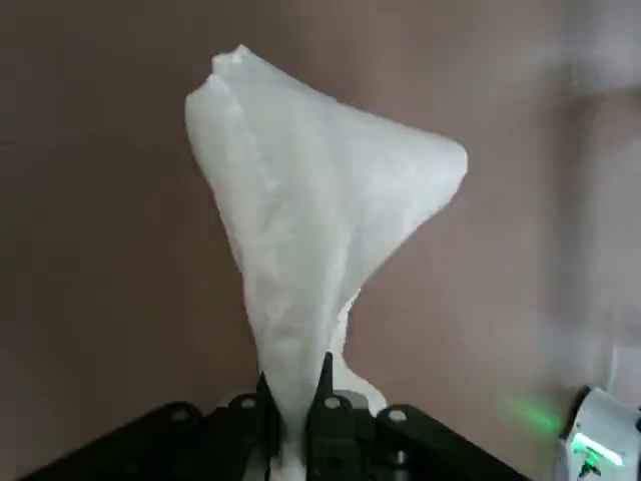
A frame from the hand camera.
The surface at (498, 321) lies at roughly 57.4 cm from the camera.
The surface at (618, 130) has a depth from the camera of 71.5 cm.
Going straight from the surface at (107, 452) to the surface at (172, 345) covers 22.5 cm.
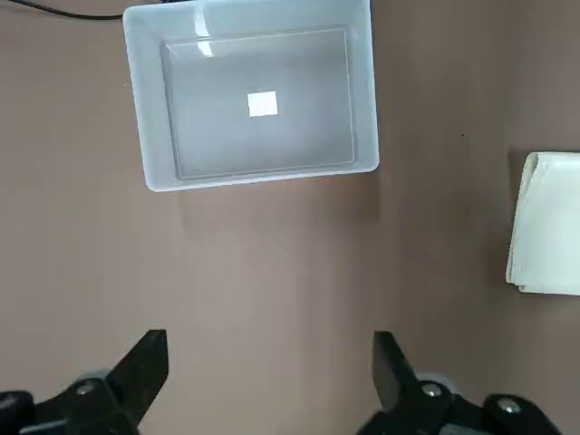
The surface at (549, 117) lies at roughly 57.1 cm from the camera.
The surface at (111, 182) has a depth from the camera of 58.2 cm.
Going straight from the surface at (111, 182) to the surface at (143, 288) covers 18.8 cm.
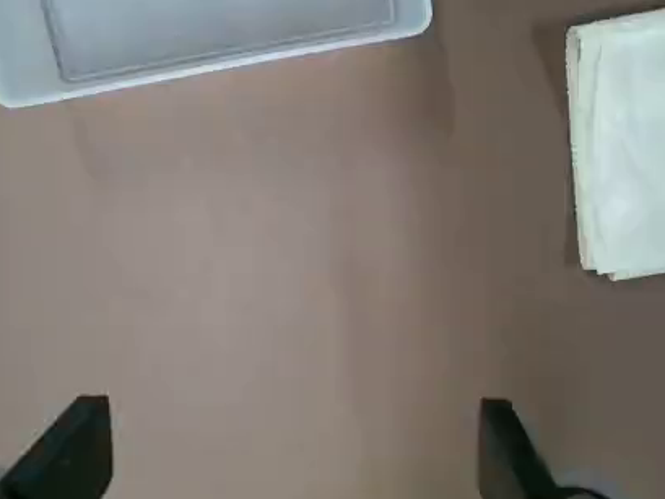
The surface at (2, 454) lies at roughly 64.4 cm from the camera.
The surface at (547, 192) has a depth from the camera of 57.6 cm.
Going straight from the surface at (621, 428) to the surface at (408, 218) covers 31.2 cm.
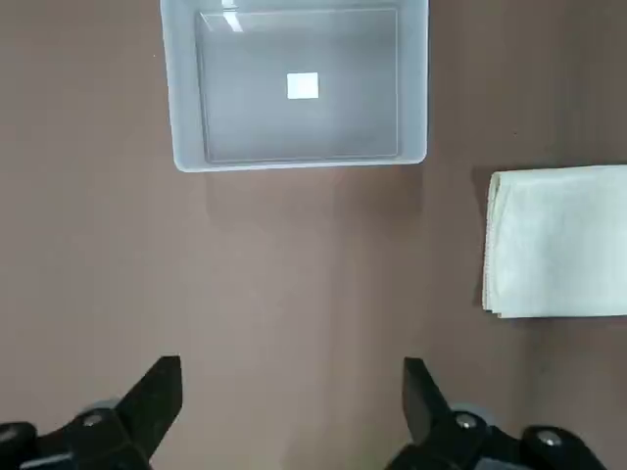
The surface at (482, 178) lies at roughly 58.9 cm from the camera.
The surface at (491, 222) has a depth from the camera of 59.7 cm.
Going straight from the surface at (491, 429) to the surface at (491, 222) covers 55.9 cm.
